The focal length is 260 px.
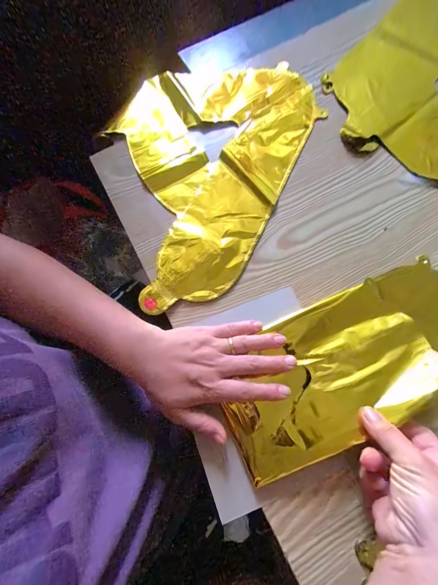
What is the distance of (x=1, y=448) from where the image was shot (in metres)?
0.161

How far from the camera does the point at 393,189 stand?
34.4cm

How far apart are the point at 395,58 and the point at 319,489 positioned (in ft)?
1.996

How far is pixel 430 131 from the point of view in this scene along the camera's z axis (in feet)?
1.196

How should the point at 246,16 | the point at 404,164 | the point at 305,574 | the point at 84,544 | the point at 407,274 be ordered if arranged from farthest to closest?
the point at 246,16 → the point at 404,164 → the point at 407,274 → the point at 305,574 → the point at 84,544

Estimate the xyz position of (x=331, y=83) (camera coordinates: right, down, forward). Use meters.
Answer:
(0.172, -0.318, 0.395)

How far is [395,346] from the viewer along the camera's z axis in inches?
10.81

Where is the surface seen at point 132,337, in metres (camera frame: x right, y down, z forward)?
(-0.086, 0.045, 0.256)

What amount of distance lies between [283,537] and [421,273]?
318 mm

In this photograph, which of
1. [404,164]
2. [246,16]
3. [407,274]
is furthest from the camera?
[246,16]

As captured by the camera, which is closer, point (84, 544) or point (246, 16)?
point (84, 544)

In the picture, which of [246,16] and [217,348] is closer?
[217,348]

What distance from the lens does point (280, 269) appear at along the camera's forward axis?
1.052ft

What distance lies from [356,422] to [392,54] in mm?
542

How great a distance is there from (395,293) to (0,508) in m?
0.384

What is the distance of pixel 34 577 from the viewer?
143 mm

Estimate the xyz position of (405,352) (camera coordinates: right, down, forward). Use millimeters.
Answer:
(194, 62, 270)

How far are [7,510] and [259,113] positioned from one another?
49.0 cm

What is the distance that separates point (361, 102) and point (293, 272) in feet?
0.961

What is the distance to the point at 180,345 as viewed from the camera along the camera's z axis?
264mm

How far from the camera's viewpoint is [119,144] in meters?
0.375

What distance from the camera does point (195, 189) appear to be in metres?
0.352
